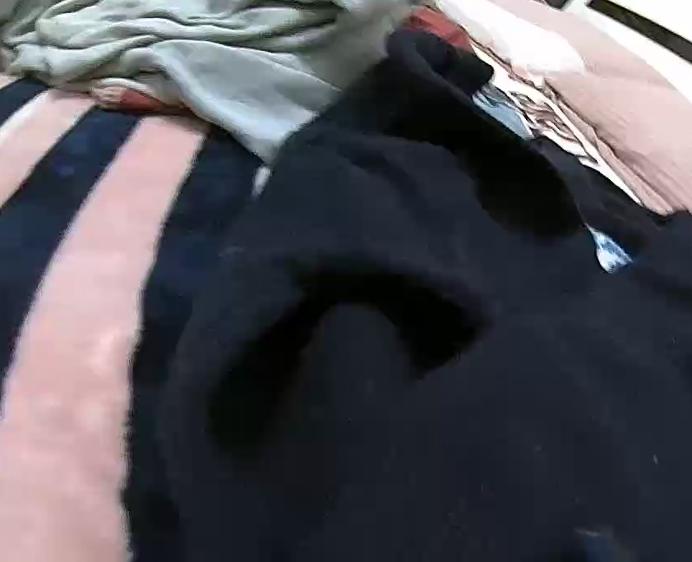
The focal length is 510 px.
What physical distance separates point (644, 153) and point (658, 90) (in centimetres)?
29.3

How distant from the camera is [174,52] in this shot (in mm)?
245

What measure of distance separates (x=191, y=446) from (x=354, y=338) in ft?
0.16

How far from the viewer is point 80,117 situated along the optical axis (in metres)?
0.22

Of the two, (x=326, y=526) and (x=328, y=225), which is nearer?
(x=326, y=526)

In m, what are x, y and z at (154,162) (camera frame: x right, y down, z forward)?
(-0.085, -0.056, 0.210)

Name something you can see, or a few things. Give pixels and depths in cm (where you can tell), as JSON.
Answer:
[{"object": "pink-and-navy striped blanket", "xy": [43, 351], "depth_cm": 12.1}, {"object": "dark navy knit sweater", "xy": [510, 432]}, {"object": "light blue garment", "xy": [232, 20], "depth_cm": 26.0}]

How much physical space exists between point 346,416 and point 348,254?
0.160 ft

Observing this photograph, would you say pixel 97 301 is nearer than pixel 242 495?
No

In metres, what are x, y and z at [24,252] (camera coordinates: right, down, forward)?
(-0.109, -0.016, 0.145)

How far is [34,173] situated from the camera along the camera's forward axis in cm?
17.8

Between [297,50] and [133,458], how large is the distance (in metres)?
0.23

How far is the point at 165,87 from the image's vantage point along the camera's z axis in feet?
0.80

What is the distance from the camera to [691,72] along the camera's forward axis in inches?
34.09

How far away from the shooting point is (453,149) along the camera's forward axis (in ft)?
0.74

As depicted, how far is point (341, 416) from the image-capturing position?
0.11 metres

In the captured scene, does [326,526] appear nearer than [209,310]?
Yes

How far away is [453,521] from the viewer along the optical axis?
3.57 inches
